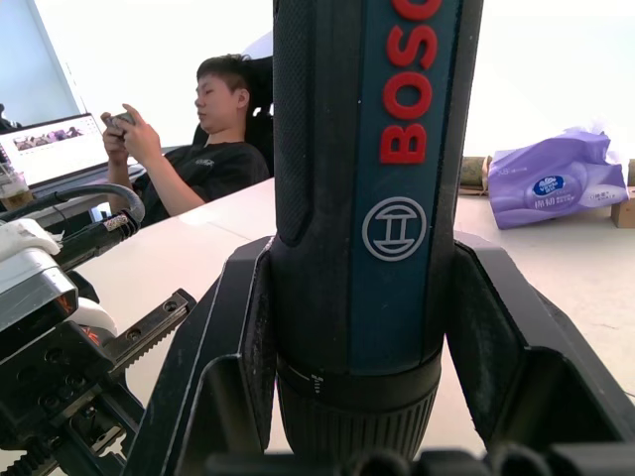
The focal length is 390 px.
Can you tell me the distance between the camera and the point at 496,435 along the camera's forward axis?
6.4cm

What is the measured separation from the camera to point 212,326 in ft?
0.204

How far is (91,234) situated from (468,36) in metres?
0.131

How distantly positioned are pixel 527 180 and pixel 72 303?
435 millimetres

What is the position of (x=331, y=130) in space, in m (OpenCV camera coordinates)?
(0.002, -0.017, 0.063)

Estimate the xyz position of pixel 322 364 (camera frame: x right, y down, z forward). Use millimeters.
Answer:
(1, 26, 78)

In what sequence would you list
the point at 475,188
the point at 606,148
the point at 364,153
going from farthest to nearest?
the point at 475,188 → the point at 606,148 → the point at 364,153

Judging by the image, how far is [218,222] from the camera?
617mm

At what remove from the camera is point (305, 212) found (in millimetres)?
69

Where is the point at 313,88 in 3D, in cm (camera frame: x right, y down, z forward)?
(-0.1, -2.3, 6.2)

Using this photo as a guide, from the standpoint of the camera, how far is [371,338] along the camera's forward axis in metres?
0.075

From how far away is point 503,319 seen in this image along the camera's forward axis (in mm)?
61

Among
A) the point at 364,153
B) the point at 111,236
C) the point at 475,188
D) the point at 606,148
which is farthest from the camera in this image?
the point at 475,188

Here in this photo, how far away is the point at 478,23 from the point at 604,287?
33.0cm

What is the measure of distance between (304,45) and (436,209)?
0.115 ft

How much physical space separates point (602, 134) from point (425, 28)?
0.458 m

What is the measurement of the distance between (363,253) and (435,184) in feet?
0.055

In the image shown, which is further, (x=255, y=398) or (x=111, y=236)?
(x=111, y=236)

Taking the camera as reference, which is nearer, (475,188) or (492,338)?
(492,338)

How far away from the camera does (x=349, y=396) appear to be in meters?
0.079

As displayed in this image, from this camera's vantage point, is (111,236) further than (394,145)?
Yes

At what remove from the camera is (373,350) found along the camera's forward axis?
7.6 cm

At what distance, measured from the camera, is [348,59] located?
0.059 m
